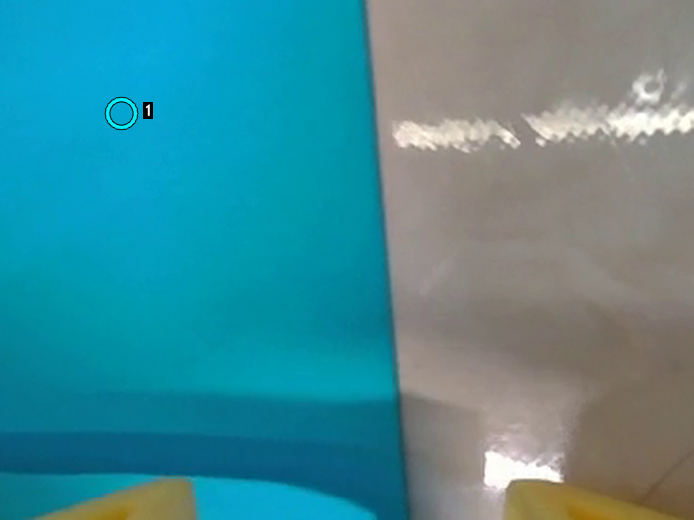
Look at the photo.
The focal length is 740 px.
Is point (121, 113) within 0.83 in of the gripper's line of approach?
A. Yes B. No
B

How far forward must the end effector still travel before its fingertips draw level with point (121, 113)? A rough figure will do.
2 in

